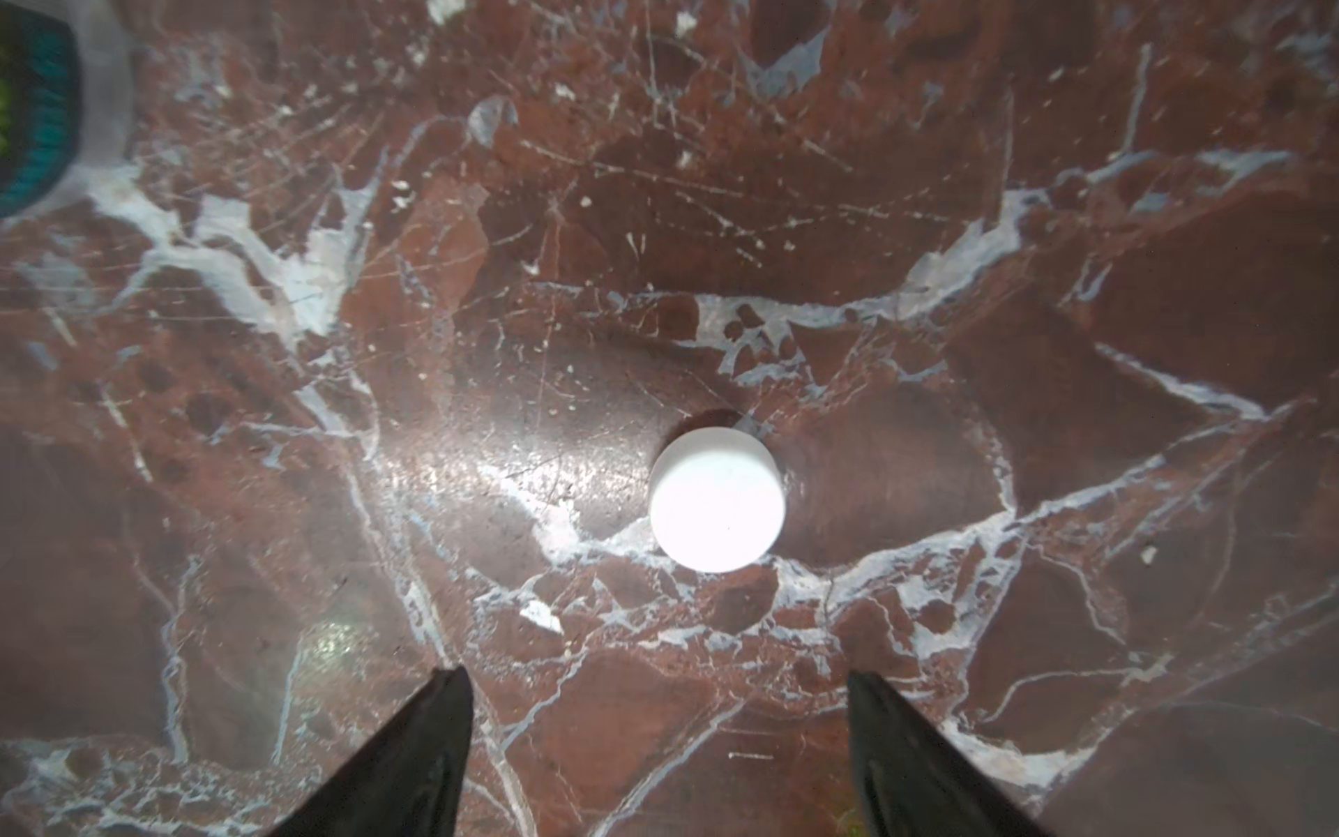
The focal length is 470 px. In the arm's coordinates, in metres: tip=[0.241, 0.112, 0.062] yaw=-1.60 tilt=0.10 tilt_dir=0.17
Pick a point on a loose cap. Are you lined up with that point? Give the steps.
Loose cap: pixel (717, 501)
Spot straight below the gripper: (660, 543)
Error right in the picture: about 0.017 m
Error up in the picture: about 0.013 m
Picture right, in the arm's axes = (cos(yaw), sin(yaw)) = (cos(-1.60), sin(-1.60)) = (-0.029, -1.000)
Picture up, in the arm's axes = (-sin(yaw), cos(yaw)) = (1.000, -0.029)
Move = error right * picture right + error up * picture up = 0.017 * (-0.029, -1.000) + 0.013 * (1.000, -0.029) = (0.013, -0.017) m
Target = tip + move = (0.241, 0.112) + (0.013, -0.017) = (0.254, 0.095) m
Length of the move = sqrt(0.013^2 + (-0.017)^2) = 0.021 m
Lined up (within 0.02 m)? 0.021 >= 0.02, so no
